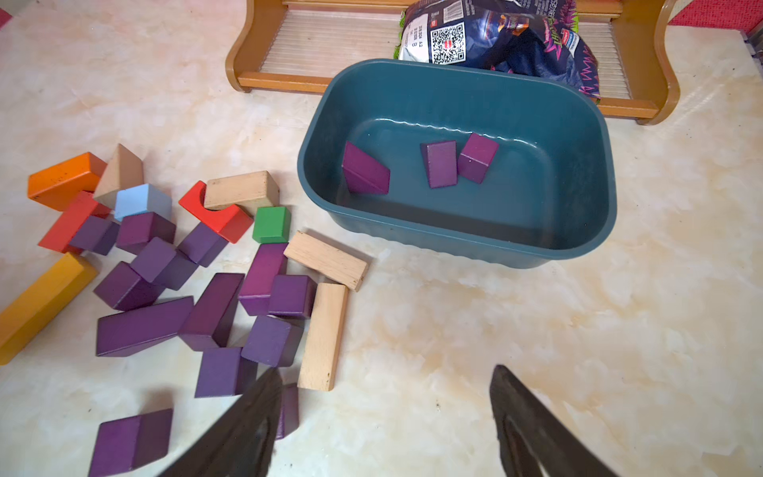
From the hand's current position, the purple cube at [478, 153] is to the right.
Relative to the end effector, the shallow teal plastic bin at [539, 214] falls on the right.
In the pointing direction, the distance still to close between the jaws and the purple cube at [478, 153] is 202 mm.
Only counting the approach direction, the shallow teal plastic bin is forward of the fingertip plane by 179 mm.
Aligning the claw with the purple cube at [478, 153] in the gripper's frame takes 90 mm right and 33 mm up.
